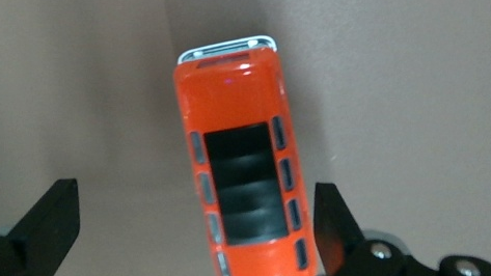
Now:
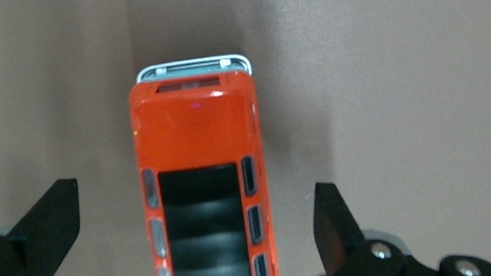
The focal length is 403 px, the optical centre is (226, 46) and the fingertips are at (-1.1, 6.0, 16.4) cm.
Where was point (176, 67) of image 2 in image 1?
[211, 50]
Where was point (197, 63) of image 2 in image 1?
[229, 45]
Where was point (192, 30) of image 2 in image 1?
[222, 17]
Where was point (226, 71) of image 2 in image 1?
[254, 48]
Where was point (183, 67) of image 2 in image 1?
[216, 49]
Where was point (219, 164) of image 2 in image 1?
[253, 124]
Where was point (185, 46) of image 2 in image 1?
[216, 31]
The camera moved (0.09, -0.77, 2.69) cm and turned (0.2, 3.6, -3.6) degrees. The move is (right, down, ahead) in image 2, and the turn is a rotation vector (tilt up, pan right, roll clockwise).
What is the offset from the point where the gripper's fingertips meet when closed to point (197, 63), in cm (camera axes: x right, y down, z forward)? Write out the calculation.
Same point in image 1: (229, 45)
Lens distortion: small
With the camera's turn undone = (229, 45) rotated by (-0.2, -3.6, 3.6) degrees = (204, 46)
Parallax in y = 46 - 63 = -17 px
Pixels from centre = 46 - 46 = 0 px
Depth = (focal length × move down - pixels from centre × move ahead) / parallax = (403 × (-0.77) - 0 × 2.69) / (-17) = (-310.31 - 0) / (-17) = -310.31 / (-17) = 18.3 cm
Right of the camera = (x - centre x) × depth / focal length = (197 - 226) × 18.3 / 403 = -1.3 cm
Down from the camera = (y - centre y) × depth / focal length = (63 - 46) × 18.3 / 403 = 0.8 cm
From the fingertips = (right, down, depth) - fingertips = (-1.3, 0.8, 18.3) - (-1.1, 6.0, 16.4) = (-0.2, -5.2, 1.9) cm
Between the fingers? no
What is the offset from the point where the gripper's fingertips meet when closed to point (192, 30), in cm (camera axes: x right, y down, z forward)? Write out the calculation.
Same point in image 1: (222, 17)
Lens distortion: small
With the camera's turn undone = (222, 17) rotated by (-0.2, -3.6, 3.6) degrees = (198, 17)
Parallax in y = 17 - 30 = -13 px
Pixels from centre = 17 - 46 = -29 px
Depth = (focal length × move down - pixels from centre × move ahead) / parallax = (403 × (-0.77) - (-29) × 2.69) / (-13) = (-310.31 - (-78.01)) / (-13) = -232.3 / (-13) = 17.9 cm
Right of the camera = (x - centre x) × depth / focal length = (192 - 226) × 17.9 / 403 = -1.5 cm
Down from the camera = (y - centre y) × depth / focal length = (30 - 46) × 17.9 / 403 = -0.7 cm
From the fingertips = (right, down, depth) - fingertips = (-1.5, -0.7, 17.9) - (-1.1, 6.0, 16.4) = (-0.4, -6.7, 1.5) cm
Between the fingers? no
